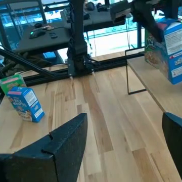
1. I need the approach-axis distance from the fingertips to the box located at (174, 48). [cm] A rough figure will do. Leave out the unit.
22
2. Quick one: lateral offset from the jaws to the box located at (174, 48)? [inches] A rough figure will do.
right by 4
